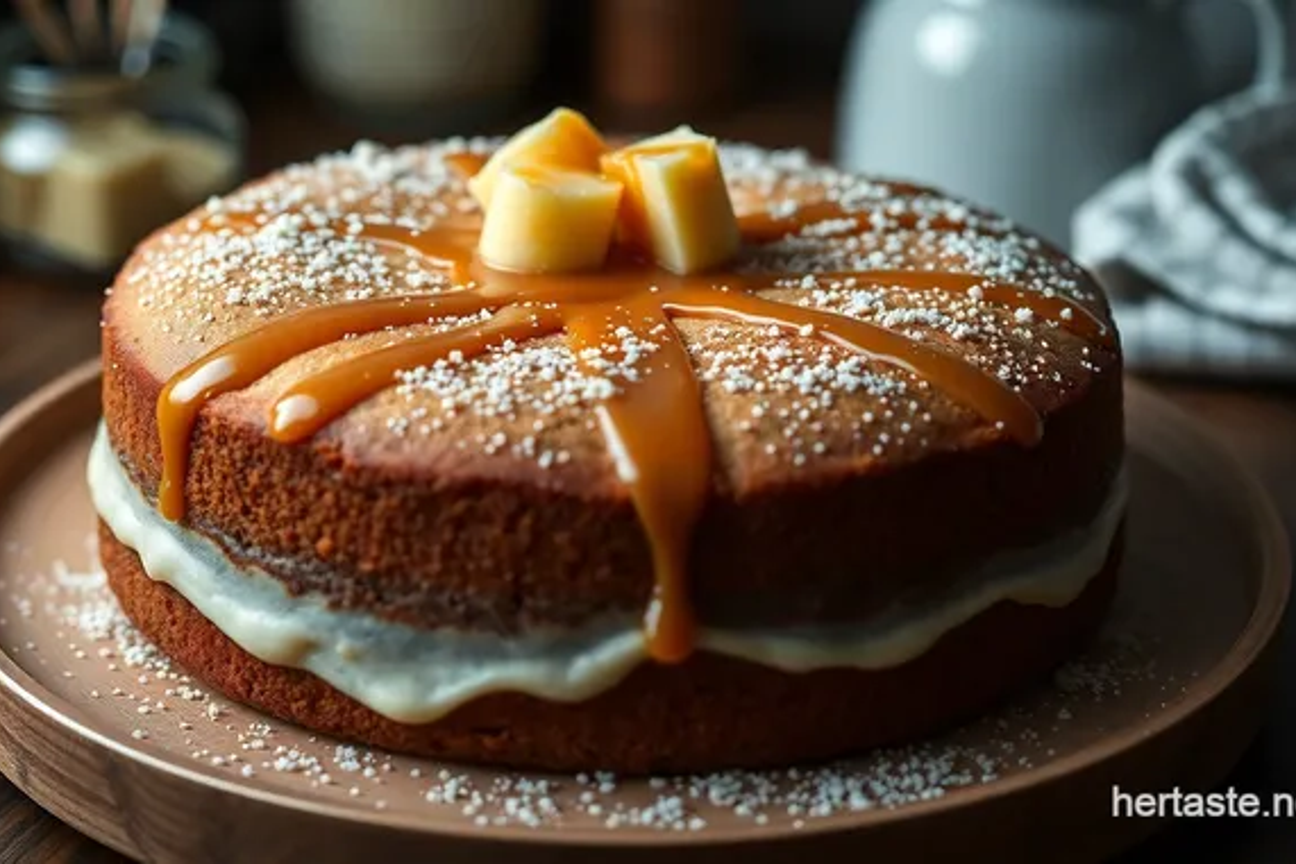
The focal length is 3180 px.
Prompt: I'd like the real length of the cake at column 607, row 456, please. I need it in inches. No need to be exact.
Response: Around 8in.

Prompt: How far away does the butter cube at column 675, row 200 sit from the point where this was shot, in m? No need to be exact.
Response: Around 0.66m.

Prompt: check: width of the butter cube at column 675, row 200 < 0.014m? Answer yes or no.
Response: No.

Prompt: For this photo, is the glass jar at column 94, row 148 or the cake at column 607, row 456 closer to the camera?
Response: The cake.

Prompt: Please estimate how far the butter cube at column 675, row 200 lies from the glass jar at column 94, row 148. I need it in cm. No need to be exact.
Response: Around 30cm.

